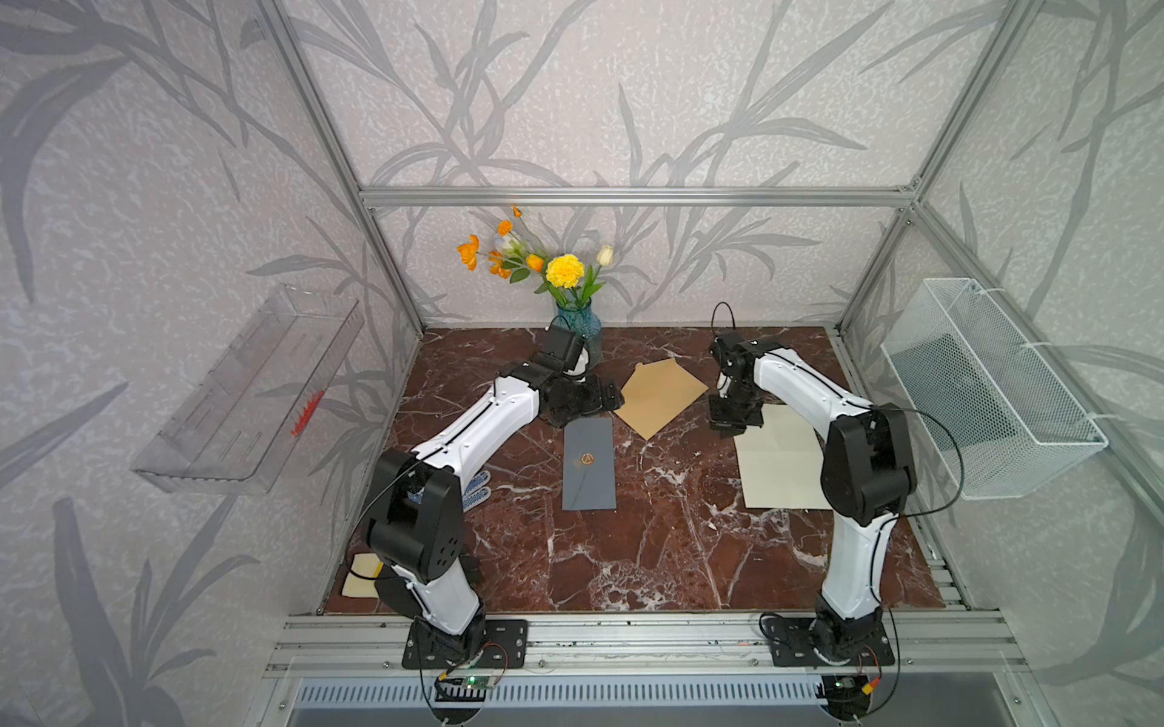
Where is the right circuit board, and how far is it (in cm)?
(846, 698), 70.2 cm
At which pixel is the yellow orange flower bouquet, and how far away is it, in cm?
(511, 254), 102.9 cm
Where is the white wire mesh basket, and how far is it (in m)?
(1016, 435), 0.607 m
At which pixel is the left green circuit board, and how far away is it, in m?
(485, 683), 0.709 m
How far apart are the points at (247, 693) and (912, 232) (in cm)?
152.0
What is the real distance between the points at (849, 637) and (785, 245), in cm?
82.2
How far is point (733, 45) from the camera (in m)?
0.775
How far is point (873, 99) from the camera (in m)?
0.842
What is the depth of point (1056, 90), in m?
0.685
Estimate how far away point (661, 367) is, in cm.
114.3
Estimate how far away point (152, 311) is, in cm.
55.4
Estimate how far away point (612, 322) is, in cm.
127.1
